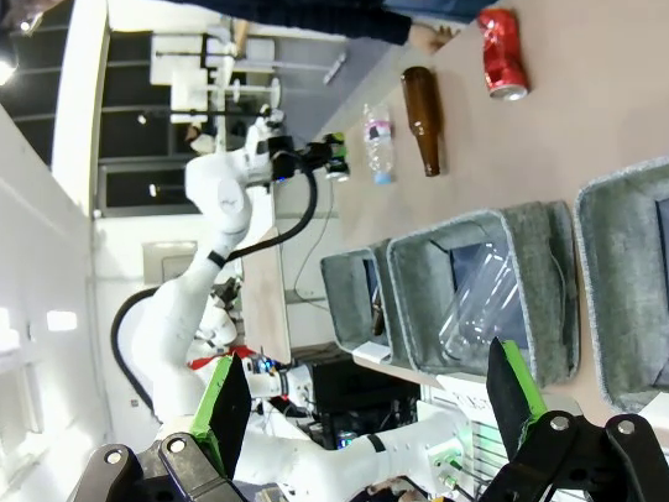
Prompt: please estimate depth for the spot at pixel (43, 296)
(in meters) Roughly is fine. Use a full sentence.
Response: The depth of the spot at pixel (43, 296) is 3.27 meters.

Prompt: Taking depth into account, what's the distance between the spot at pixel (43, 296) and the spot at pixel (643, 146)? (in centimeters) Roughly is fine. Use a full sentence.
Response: The spot at pixel (43, 296) and the spot at pixel (643, 146) sit about 403 centimeters from each other.

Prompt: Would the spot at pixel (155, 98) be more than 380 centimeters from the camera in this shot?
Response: yes

